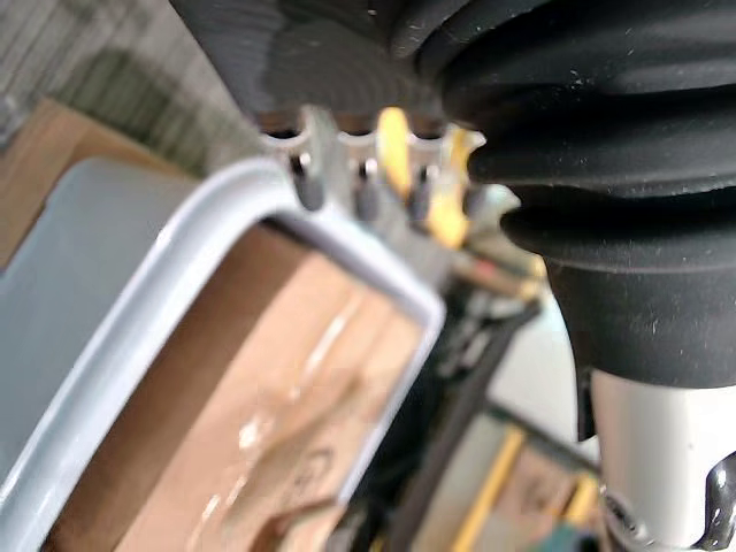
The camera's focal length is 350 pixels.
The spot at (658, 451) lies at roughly 4.0 inches from the camera.
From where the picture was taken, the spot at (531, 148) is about 2.3 inches away.
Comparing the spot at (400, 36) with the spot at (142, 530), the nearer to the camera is the spot at (400, 36).
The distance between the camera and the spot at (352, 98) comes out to 3.4 inches.
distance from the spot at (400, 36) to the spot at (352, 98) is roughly 1.1 inches
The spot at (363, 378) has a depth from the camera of 16.1 inches.
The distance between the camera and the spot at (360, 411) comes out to 17.6 inches.
